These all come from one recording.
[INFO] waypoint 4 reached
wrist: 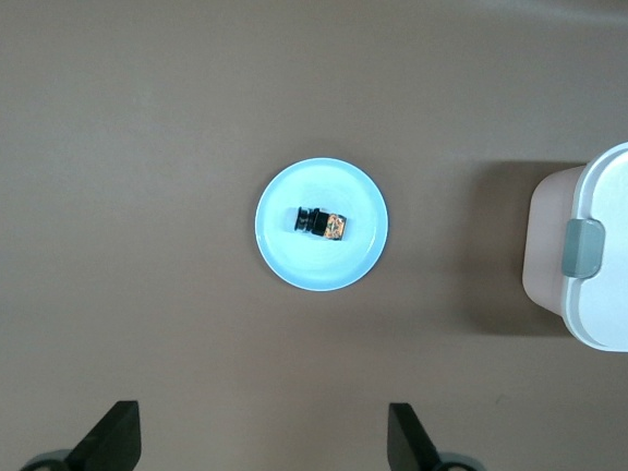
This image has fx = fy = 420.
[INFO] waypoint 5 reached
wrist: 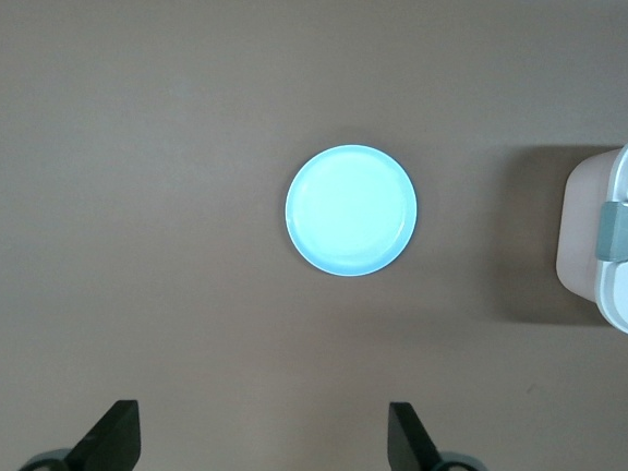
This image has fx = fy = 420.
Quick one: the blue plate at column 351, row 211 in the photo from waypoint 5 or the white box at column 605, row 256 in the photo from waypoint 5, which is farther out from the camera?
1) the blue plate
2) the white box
1
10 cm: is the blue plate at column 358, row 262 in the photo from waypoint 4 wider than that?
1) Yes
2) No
1
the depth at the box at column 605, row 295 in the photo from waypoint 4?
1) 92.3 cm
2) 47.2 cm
2
